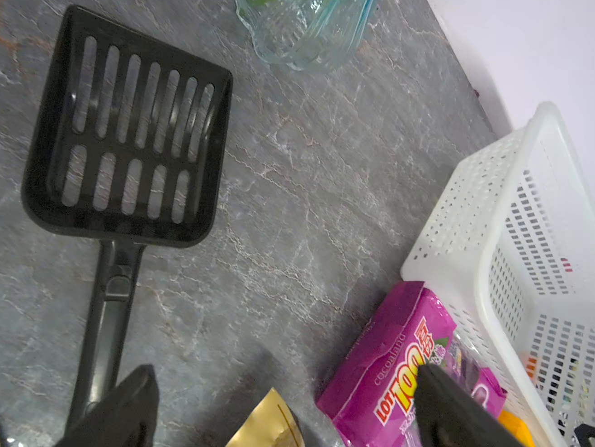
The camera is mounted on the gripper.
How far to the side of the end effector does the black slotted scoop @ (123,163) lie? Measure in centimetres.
10.3 centimetres to the left
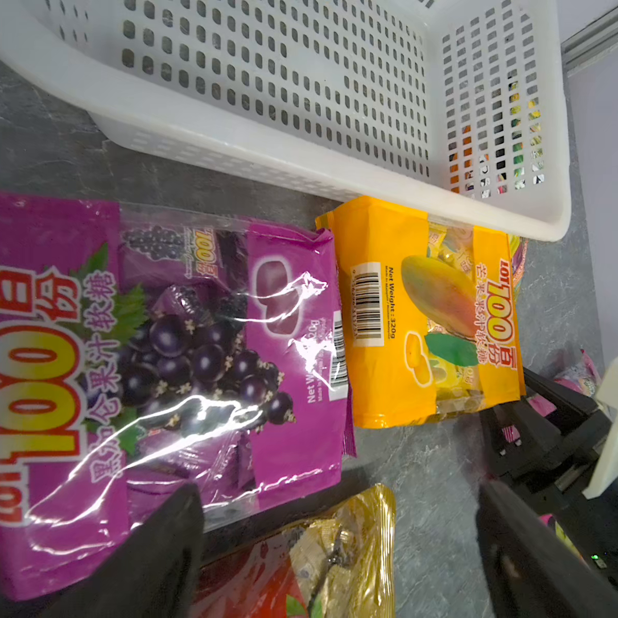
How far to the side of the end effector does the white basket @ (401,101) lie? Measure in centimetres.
6.3 centimetres to the right
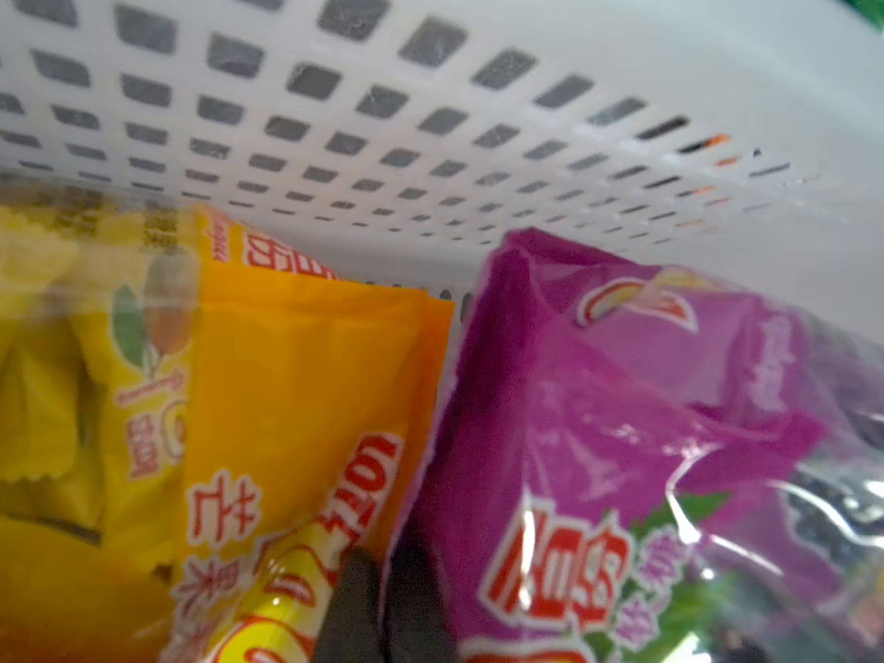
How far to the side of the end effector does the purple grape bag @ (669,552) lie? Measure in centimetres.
4.8 centimetres to the right
